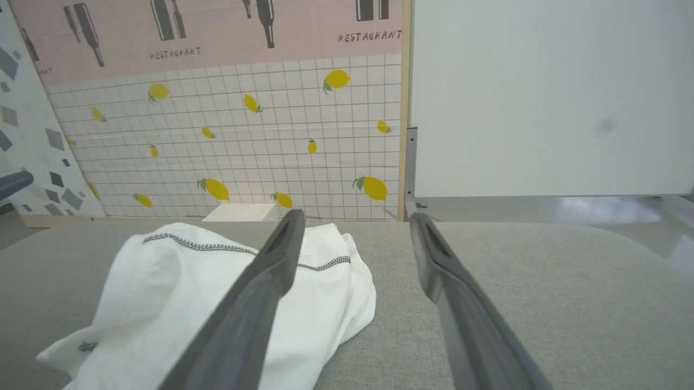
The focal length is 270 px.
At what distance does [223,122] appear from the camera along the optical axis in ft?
2.917

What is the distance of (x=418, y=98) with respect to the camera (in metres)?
0.966

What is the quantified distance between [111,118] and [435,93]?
1164mm

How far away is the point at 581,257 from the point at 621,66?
952 mm

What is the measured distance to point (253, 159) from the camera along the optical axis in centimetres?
93.9

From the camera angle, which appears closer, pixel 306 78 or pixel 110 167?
pixel 306 78

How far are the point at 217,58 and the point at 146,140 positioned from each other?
1.399 ft

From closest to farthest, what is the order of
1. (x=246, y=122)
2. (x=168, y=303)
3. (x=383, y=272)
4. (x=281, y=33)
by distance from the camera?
(x=168, y=303), (x=383, y=272), (x=281, y=33), (x=246, y=122)

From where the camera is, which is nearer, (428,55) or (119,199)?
(428,55)

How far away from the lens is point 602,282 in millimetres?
282

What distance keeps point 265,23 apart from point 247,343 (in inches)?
34.83

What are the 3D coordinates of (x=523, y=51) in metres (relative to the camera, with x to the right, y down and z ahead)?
(0.583, -0.467, 0.859)

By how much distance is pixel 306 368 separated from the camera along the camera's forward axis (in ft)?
0.626

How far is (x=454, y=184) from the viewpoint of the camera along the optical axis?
1098 mm

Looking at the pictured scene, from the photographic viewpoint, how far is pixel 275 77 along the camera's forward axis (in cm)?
81.1

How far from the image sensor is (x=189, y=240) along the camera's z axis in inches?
7.41

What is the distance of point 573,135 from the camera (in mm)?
958

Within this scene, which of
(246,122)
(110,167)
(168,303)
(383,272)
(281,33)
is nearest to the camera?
(168,303)

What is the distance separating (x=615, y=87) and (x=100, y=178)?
1.948 m

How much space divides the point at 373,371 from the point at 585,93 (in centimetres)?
116.1

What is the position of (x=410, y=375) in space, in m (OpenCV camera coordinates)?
(0.049, 0.142, 0.205)

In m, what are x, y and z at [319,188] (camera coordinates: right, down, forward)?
(-0.096, -0.016, 0.959)

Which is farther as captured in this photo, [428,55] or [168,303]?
[428,55]
